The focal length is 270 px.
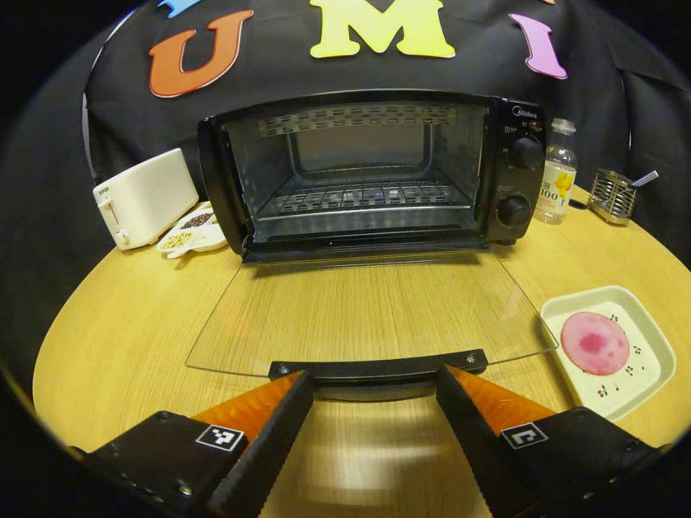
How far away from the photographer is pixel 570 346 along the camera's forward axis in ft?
0.435

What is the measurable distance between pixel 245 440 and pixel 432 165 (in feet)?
1.362

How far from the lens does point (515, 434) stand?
5.4 cm

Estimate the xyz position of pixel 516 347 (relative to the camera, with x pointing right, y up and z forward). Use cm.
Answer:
(12.4, -7.4, 15.3)

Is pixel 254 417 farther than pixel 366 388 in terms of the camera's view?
No

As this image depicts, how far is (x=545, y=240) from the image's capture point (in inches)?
10.21

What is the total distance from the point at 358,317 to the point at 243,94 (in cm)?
56.1

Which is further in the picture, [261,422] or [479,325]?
[479,325]

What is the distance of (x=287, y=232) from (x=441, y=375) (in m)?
0.206

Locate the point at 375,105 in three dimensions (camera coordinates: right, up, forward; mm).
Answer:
(20, 137, 172)

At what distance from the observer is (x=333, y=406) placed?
0.141 m

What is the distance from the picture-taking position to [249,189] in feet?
0.819

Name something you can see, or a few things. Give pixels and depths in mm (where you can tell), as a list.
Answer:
- food (595, 343): 125 mm
- door handle (377, 368): 141 mm
- worktop (124, 334)
- rack (359, 198): 296 mm
- white plate (648, 371)

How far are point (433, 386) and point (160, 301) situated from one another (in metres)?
0.298

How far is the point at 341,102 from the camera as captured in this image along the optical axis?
0.170 meters

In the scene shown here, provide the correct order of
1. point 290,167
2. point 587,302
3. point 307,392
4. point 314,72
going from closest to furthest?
point 307,392, point 587,302, point 290,167, point 314,72

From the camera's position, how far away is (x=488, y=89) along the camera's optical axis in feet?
1.351

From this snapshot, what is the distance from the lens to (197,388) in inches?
6.17
